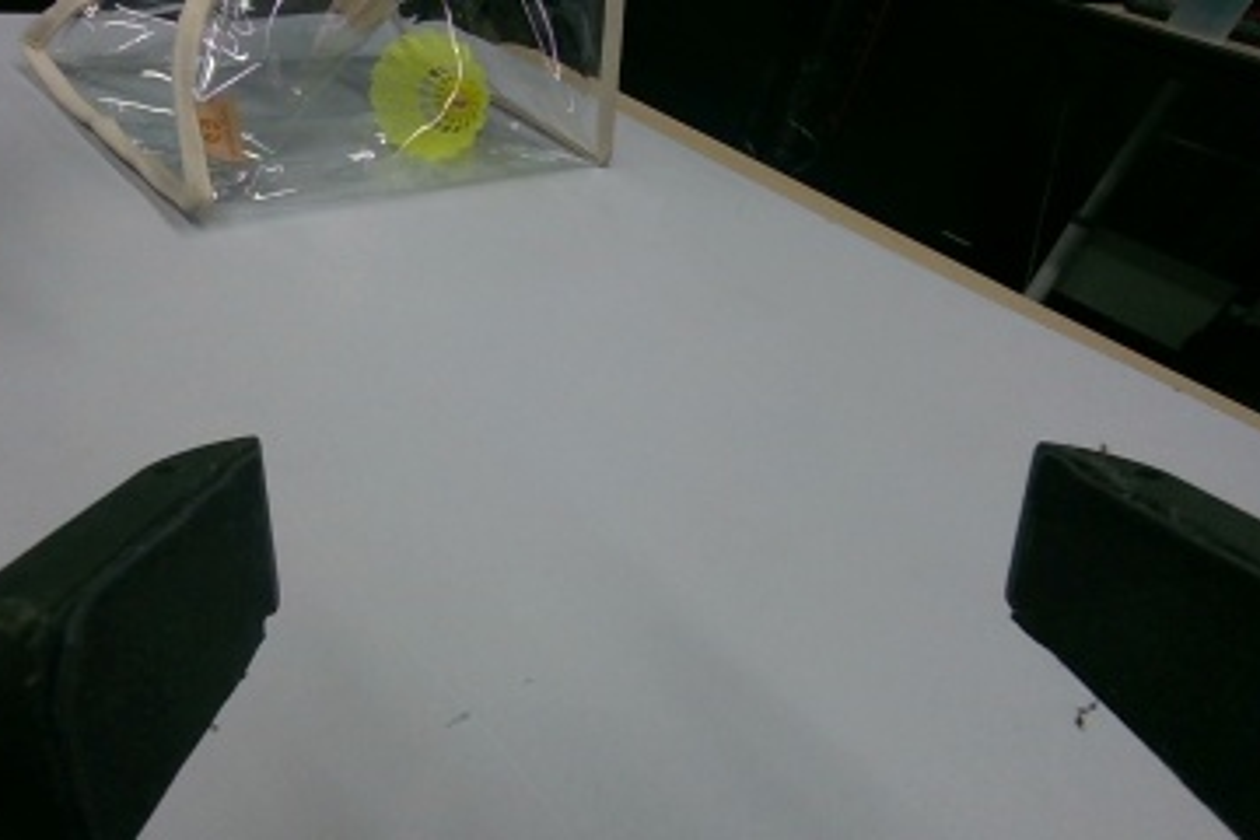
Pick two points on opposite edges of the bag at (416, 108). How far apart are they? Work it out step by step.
True span ≈ 28.5 cm
Edges: (64, 108), (614, 108)
Span in the image = 614 - 64 = 550 px
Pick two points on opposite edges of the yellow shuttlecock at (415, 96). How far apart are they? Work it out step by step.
True span ≈ 6.3 cm
Edges: (372, 96), (488, 96)
Span in the image = 488 - 372 = 116 px
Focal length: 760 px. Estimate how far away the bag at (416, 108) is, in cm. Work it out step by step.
Depth = focal length · true span / span in the image = 760 · 28.5 / 550 = 39.4 cm
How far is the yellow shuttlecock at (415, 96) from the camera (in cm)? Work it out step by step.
Depth = focal length · true span / span in the image = 760 · 6.3 / 116 = 41.3 cm
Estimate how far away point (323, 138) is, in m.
0.41
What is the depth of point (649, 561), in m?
0.22
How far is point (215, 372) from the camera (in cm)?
25.0
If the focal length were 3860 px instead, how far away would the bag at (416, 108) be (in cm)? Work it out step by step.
Depth = focal length · true span / span in the image = 3860 · 28.5 / 550 = 200.0 cm
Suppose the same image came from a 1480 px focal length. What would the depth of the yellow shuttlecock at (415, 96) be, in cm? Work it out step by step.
Depth = focal length · true span / span in the image = 1480 · 6.3 / 116 = 80.4 cm
